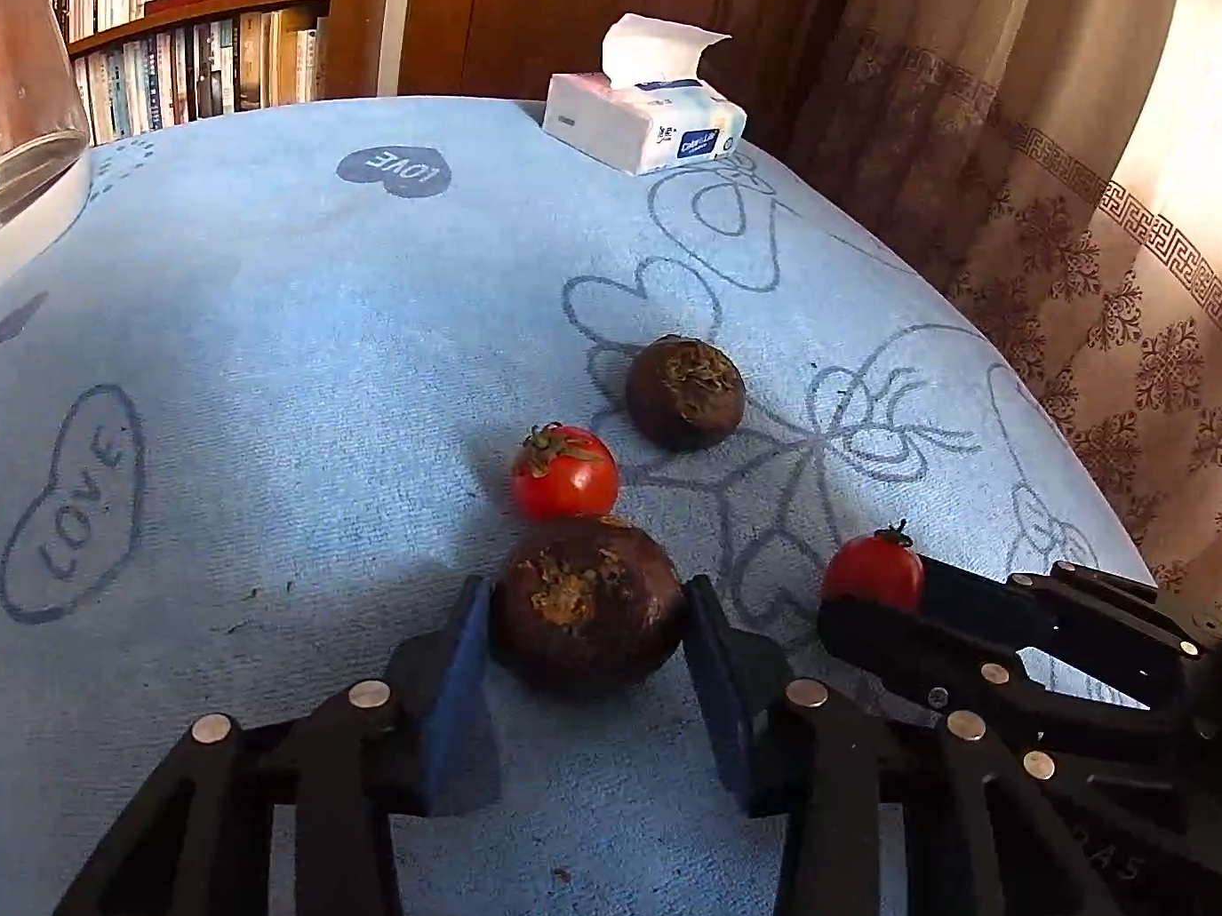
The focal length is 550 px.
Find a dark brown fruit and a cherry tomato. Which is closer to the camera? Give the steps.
Dark brown fruit: pixel (587, 608), depth ~ 10.9 cm
Cherry tomato: pixel (562, 475), depth ~ 13.0 cm
Depths: 10.9 < 13.0
Answer: dark brown fruit
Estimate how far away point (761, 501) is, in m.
0.166
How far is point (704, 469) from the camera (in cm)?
16.9
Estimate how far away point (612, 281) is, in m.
0.222
